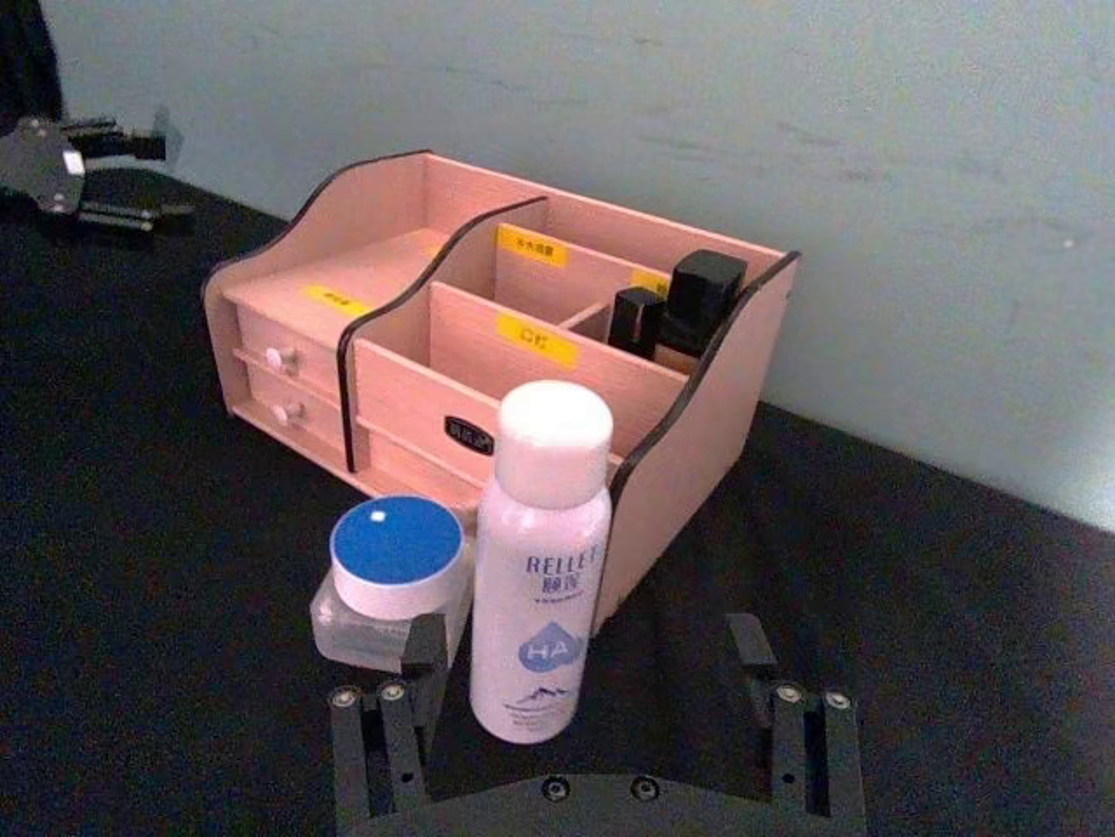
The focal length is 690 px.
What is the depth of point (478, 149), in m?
0.572
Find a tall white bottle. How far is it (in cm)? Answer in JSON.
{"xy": [544, 558], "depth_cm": 21.2}
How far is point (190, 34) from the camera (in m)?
0.707
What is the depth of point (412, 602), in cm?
26.5
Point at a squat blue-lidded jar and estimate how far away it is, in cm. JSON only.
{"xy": [398, 562], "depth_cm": 27.0}
